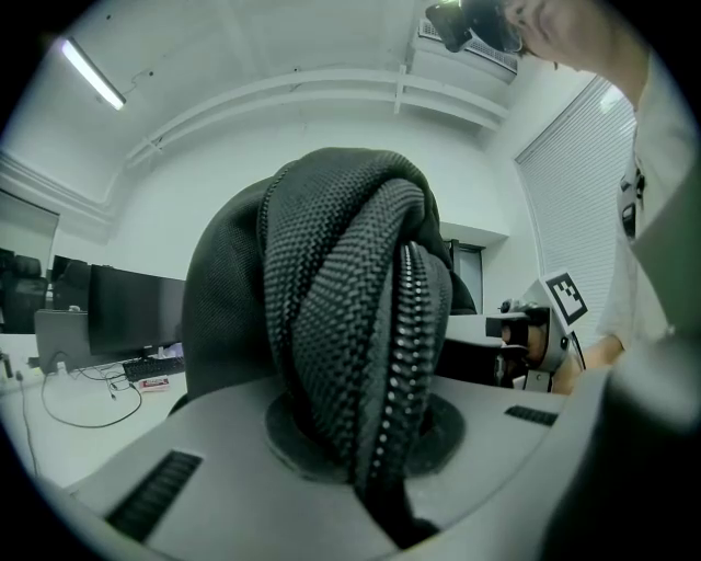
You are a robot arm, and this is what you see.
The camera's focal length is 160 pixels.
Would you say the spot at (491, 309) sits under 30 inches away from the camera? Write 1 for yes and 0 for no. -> 0
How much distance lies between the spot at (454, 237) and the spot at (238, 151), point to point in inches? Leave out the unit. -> 85.2
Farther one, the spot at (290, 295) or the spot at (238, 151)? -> spot at (238, 151)
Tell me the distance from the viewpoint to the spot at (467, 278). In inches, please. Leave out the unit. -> 51.5
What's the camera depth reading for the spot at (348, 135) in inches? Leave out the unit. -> 47.2
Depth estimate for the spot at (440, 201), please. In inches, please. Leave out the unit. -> 42.7
